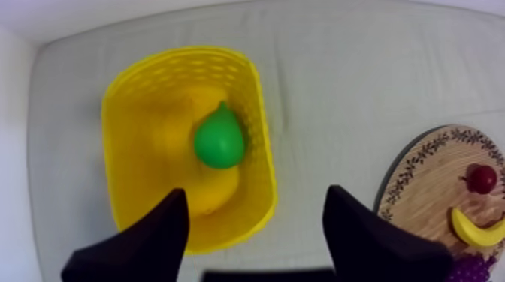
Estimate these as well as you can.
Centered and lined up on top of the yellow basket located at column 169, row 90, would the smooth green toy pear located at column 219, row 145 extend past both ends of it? no
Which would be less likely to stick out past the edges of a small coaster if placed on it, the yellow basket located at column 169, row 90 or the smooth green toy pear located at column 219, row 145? the smooth green toy pear
